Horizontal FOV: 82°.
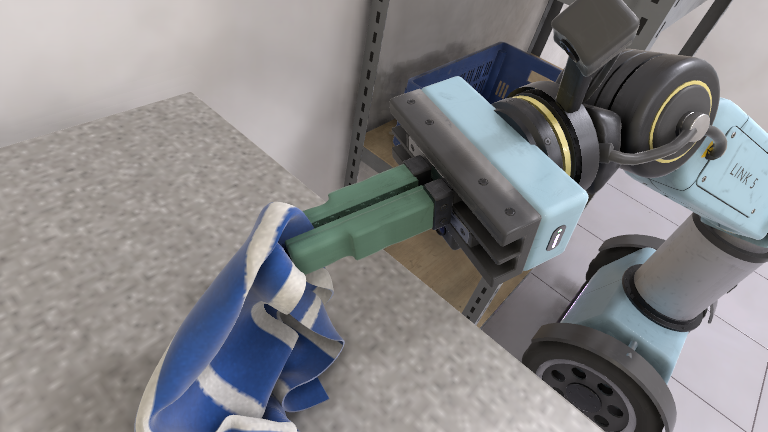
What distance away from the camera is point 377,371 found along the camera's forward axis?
308 millimetres

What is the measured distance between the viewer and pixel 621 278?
1162mm

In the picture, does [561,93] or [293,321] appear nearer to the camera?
[561,93]

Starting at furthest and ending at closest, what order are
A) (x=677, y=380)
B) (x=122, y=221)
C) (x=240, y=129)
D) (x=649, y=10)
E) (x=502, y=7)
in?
(x=677, y=380) → (x=502, y=7) → (x=240, y=129) → (x=649, y=10) → (x=122, y=221)

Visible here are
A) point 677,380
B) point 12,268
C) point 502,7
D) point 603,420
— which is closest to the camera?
point 12,268

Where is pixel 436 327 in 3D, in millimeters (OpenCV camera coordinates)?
(41, 87, 341)

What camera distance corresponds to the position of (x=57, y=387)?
0.265m

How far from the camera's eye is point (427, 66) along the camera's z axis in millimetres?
1086

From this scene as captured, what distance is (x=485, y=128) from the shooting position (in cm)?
22.9

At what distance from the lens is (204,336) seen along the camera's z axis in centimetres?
19.8

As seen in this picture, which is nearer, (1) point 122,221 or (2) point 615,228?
(1) point 122,221

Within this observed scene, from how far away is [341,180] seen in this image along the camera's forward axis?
1.098m

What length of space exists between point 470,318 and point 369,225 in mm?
861

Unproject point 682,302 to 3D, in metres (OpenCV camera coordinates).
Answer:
(0.677, 0.196, 0.996)

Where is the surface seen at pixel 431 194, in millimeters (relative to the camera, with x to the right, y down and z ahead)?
(23, -11, 216)

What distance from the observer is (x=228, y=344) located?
26.4 centimetres

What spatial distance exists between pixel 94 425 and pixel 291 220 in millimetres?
181

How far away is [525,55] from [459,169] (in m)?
1.017

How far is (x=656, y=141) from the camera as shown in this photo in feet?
0.777

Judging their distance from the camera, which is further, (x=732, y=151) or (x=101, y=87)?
(x=101, y=87)

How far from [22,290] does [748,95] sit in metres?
2.407

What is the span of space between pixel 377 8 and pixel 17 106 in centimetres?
56.1

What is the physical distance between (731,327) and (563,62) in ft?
4.035
